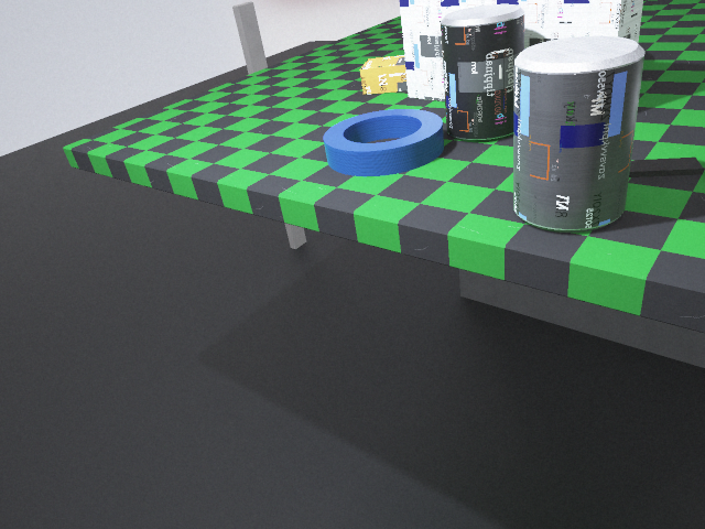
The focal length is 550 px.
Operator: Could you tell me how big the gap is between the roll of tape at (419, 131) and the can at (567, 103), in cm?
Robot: 10.9 centimeters.
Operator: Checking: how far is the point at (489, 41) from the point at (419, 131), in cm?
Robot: 9.5 centimeters.
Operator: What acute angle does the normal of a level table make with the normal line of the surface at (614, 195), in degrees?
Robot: 90°.
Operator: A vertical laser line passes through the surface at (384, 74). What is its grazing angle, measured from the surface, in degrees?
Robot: 0°.
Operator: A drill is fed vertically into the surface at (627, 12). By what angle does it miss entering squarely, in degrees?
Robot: 90°.
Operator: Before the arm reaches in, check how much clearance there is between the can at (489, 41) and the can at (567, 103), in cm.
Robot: 11.1 centimeters.
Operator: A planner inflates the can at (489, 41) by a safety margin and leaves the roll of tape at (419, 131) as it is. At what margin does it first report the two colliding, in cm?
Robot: 0.9 centimeters.
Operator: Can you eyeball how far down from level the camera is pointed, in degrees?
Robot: 32°.
